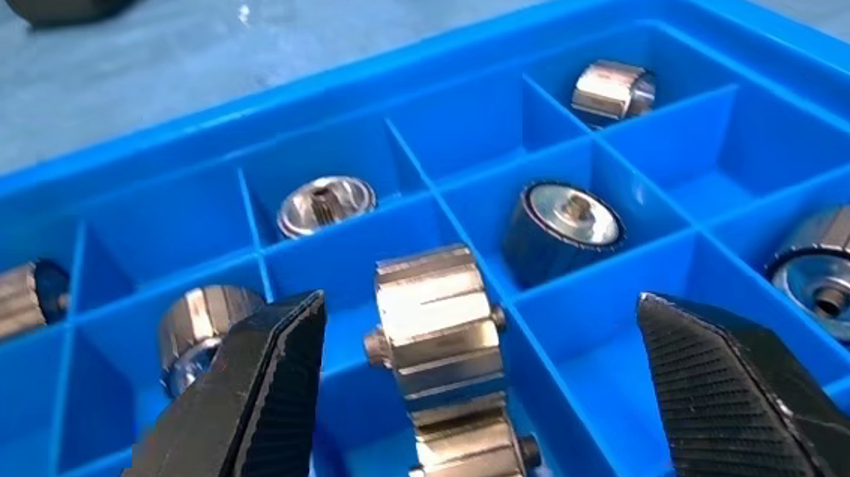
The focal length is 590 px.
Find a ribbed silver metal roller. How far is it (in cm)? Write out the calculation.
Pixel: (195, 326)
Edge pixels: (162, 368), (233, 286)
Size in the image = √((233 - 162)² + (368 - 286)²) = 108 px
Real size ≈ 2.8 cm
Distance from the camera = focal length · real size / size in the image = 590 · 2.8 / 108 = 15.3 cm
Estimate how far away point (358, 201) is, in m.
0.197
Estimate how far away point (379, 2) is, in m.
0.403
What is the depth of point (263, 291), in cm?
17.3
